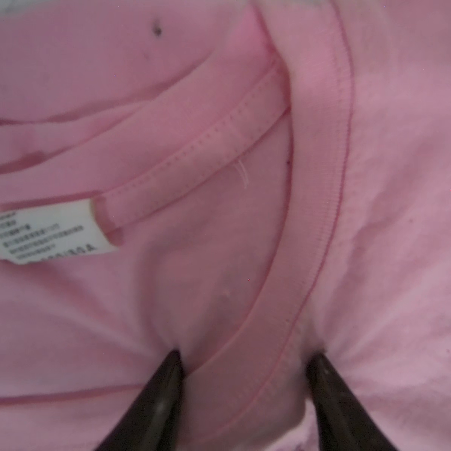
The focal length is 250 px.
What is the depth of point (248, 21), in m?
0.07
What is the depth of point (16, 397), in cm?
8.7
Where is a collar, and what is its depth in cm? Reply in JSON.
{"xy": [321, 195], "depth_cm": 8.0}
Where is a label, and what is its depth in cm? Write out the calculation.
Location: (48, 235)
Opposite edges: (45, 205), (53, 258)
Apparent size = sqrt((53 - 45)^2 + (258 - 205)^2) = 54 px
True size: about 1.6 cm
Depth = focal length * true size / apparent size = 250 * 1.6 / 54 = 7.4 cm
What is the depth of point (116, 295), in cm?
8.6
